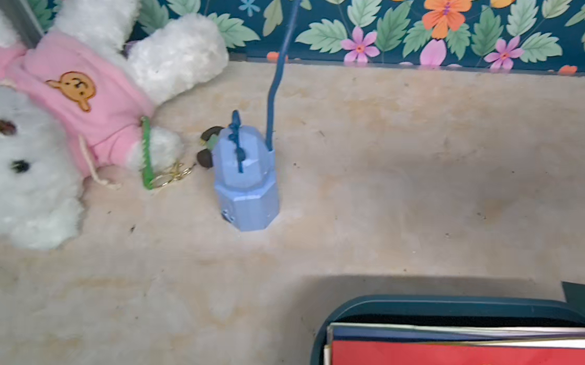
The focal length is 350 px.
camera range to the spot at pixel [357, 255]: 0.361 metres
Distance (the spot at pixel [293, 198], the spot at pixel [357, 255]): 0.098 metres
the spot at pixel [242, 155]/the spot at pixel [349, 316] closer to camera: the spot at pixel [349, 316]
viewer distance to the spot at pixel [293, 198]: 0.408 metres
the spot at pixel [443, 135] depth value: 0.468 metres
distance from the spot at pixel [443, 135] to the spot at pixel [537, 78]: 0.246 metres
